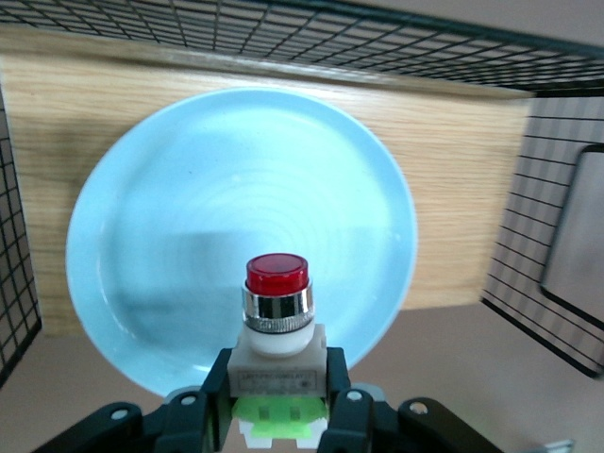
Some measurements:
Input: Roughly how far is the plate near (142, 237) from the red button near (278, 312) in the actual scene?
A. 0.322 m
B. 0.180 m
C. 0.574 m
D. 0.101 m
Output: D. 0.101 m
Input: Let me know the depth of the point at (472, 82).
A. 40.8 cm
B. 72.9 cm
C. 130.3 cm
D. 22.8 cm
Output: D. 22.8 cm
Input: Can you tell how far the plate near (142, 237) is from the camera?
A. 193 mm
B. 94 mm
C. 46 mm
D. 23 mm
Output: A. 193 mm
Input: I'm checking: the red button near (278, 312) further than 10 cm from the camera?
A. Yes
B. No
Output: A. Yes
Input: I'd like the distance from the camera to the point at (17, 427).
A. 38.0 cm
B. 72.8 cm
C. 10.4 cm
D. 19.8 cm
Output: A. 38.0 cm
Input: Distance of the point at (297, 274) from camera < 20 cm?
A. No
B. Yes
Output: B. Yes
